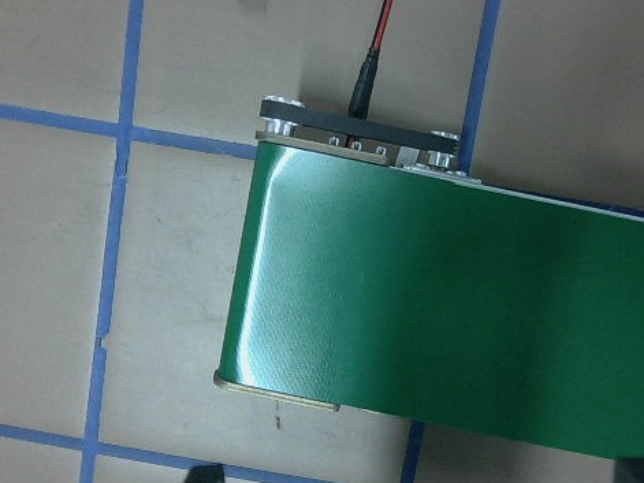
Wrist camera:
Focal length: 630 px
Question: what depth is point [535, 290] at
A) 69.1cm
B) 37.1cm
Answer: B)

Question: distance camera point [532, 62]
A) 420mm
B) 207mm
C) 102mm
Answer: A)

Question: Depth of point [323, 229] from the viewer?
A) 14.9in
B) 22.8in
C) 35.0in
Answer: A)

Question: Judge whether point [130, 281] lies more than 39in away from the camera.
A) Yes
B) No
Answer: B)

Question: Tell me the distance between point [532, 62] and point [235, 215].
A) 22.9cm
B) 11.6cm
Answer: A)

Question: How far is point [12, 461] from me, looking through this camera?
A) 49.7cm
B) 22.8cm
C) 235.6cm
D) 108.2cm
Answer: A)

